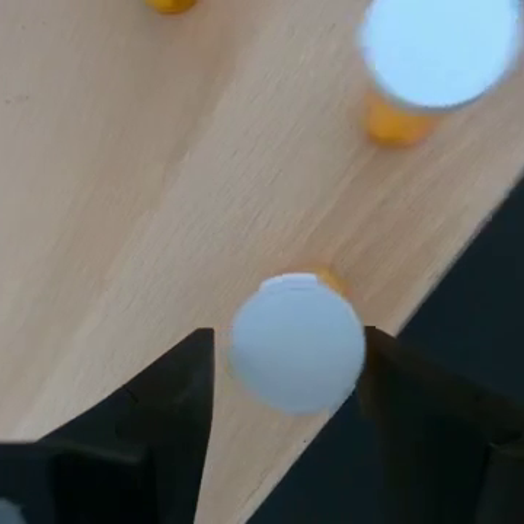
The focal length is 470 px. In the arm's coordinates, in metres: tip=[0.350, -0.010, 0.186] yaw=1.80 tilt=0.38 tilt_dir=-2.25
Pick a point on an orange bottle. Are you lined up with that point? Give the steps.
Orange bottle: pixel (297, 342)
Spot straight below the gripper: (283, 343)
Offset right in the picture ≈ 0.005 m
Offset up in the picture ≈ 0.005 m
Picture right, in the arm's axes = (cos(yaw), sin(yaw)) = (cos(1.80), sin(1.80)) = (-0.227, 0.974)
Picture up, in the arm's axes = (-sin(yaw), cos(yaw)) = (-0.974, -0.227)
Move = offset right × picture right + offset up × picture up = 0.005 × (-0.227, 0.974) + 0.005 × (-0.974, -0.227) = (-0.006, 0.004) m
Goal = tip + move = (0.350, -0.010) + (-0.006, 0.004) = (0.344, -0.006) m
Distance to move = √((-0.006)² + 0.004²) = 0.007 m
Lined up (within 0.02 m)? 0.007 < 0.02, so yes
